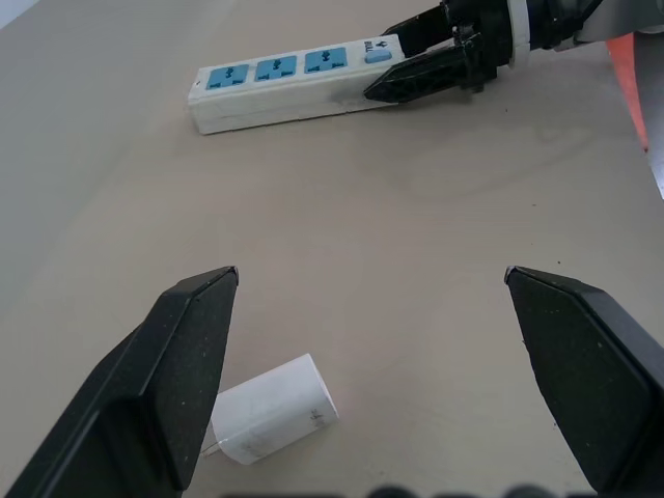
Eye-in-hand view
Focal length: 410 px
The picture puts point (160, 479) at a depth of 2.6 inches.
The picture puts point (354, 178) at a depth of 11.3 inches.
The picture puts the charger at (272, 409) at a depth of 6.2 inches.
The picture puts point (572, 137) at a depth of 11.0 inches.
The picture puts point (528, 46) at a depth of 10.7 inches.
The picture puts point (638, 481) at a depth of 2.4 inches.
In this photo, of point (573, 380) and point (561, 226), the one closer to the camera is point (573, 380).
The distance from point (160, 479) to the charger at (272, 409) is 3.8 inches.
